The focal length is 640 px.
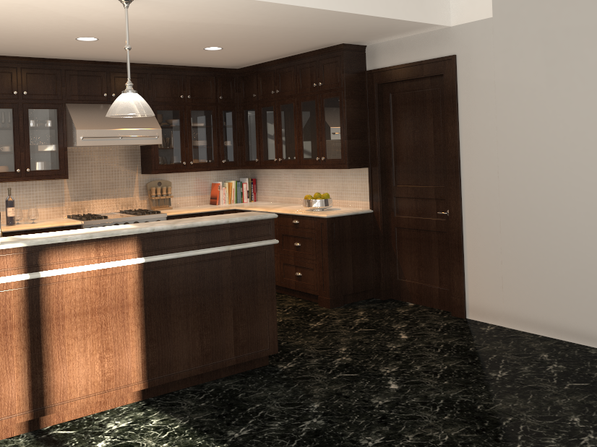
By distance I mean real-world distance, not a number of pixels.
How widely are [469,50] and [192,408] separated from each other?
3634 mm

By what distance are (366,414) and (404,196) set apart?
2.91 metres

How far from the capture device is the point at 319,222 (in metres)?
6.31

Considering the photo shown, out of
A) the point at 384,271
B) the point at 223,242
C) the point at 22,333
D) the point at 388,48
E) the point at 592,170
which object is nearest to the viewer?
the point at 22,333

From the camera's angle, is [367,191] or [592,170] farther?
[367,191]

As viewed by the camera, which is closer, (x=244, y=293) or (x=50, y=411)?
(x=50, y=411)

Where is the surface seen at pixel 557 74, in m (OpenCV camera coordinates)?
(1.98, -1.14, 4.78)

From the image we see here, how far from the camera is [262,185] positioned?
26.7 ft

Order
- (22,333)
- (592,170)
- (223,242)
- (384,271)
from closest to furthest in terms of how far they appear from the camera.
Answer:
(22,333)
(223,242)
(592,170)
(384,271)

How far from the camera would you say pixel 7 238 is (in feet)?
12.1

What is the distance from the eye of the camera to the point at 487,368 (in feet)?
14.7

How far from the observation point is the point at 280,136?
23.6ft

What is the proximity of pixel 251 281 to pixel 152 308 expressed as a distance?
745 mm

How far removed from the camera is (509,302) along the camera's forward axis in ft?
17.7

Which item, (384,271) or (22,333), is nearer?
(22,333)

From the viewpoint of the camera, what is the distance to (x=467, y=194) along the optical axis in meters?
5.59

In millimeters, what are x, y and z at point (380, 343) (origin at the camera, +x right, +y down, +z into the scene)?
(644, 933, 5147)

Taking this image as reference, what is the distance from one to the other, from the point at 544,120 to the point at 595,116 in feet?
1.33

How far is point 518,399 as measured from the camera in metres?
3.95

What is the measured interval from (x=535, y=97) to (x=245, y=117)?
379 centimetres

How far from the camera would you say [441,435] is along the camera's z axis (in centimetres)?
352

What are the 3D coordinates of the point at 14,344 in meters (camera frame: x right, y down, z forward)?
(-1.56, 0.66, 3.60)

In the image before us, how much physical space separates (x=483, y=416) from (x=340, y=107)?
350 cm
